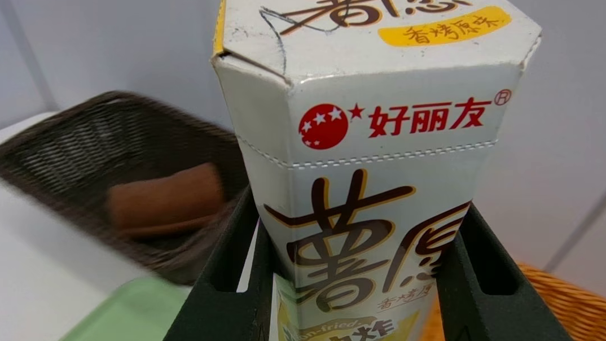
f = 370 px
Q1. Tell me how wide the brown towel @ <167, 205> is.
A1. 6.5 cm

Q2. Okay, and how long is the brown towel @ <167, 205>?
A2. 12.2 cm

Q3. What distance separates the carton @ <370, 74> from the dark basket @ <122, 139>?
A3. 56.5 cm

Q4. The dark basket @ <122, 139> — depth?
A4. 53.8 cm

